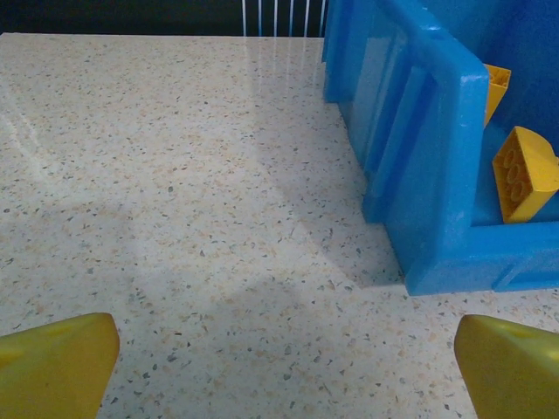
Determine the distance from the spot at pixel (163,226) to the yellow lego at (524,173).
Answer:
225 millimetres.
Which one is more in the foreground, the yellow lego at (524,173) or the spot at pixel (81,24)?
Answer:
The yellow lego at (524,173).
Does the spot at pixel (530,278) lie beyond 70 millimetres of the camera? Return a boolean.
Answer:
True
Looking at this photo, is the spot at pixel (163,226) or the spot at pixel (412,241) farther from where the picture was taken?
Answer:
The spot at pixel (163,226).
